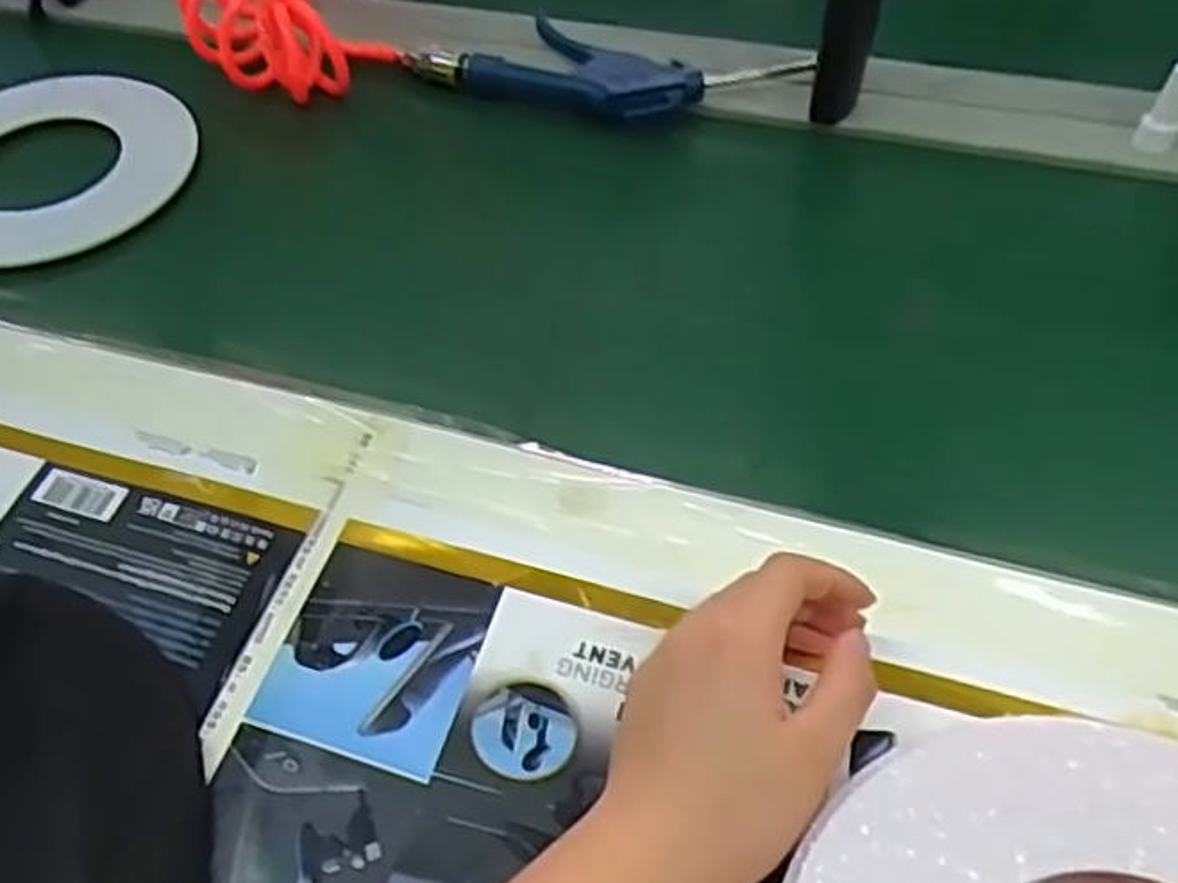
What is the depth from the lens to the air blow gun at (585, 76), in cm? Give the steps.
Edges: (403, 53), (816, 66)
Real span across the view ≈ 26.9 cm
Span in the image = √((816 - 403)² + (66 - 53)²) = 413 px
Focal length ≈ 1040 px
Distance from the camera = focal length · real span / span in the image = 1040 · 26.9 / 413 = 67.7 cm
